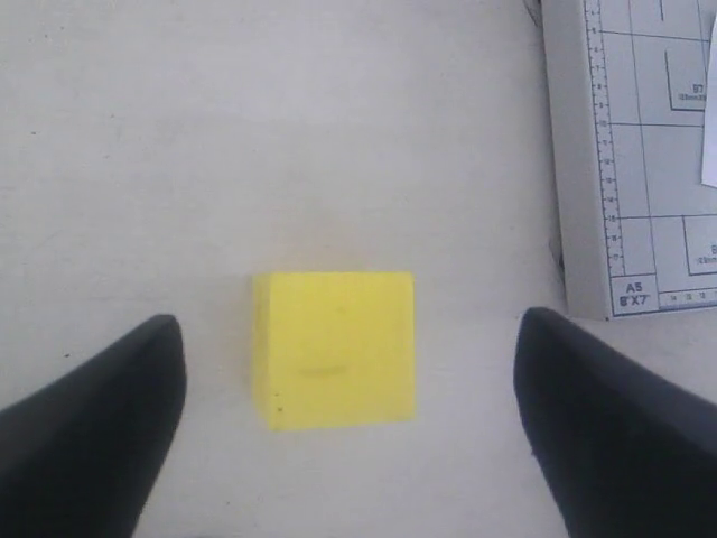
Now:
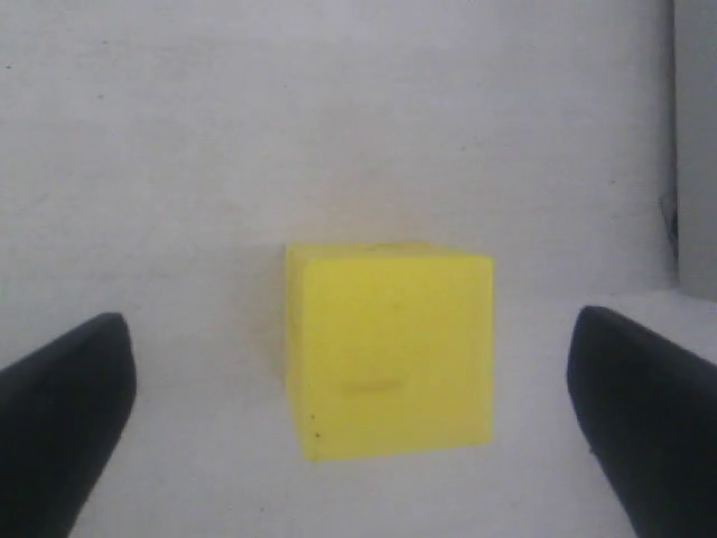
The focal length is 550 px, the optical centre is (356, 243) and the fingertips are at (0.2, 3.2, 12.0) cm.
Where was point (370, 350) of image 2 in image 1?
[320, 343]
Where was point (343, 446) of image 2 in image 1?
[300, 418]
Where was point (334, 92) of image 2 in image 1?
[291, 158]
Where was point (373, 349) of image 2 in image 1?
[323, 342]
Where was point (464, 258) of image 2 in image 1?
[391, 274]
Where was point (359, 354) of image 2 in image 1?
[312, 346]
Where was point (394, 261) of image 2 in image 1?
[338, 276]
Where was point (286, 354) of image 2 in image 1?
[252, 364]
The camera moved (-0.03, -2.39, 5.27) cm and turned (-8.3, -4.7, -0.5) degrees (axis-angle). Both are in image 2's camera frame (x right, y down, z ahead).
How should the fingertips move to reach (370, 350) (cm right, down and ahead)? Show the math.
Same point in image 1: (320, 343)
Lens distortion: small
Corrected for the turn = (320, 343) rotated by (8.3, 4.7, 0.5) degrees = (365, 262)
Shift in y = 262 − 350 = -88 px
Pixels from centre = 262 − 243 = 19 px
Depth = (focal length × move down − pixels from centre × move ahead) / shift = (550 × (-2.39) − 19 × 5.27) / (-88) = (-1314.5 − 100.13) / (-88) = -1414.63 / (-88) = 16.1 cm
Right of the camera = (x − centre x) × depth / focal length = (370 − 356) × 16.1 / 550 = 0.4 cm
Down from the camera = (y − centre y) × depth / focal length = (350 − 243) × 16.1 / 550 = 3.1 cm
From the fingertips = (right, down, depth) − fingertips = (0.4, 3.1, 16.1) − (0.2, 3.2, 12.0) = (0.2, -0.1, 4.1) cm
Is that point where the fingertips would close? no
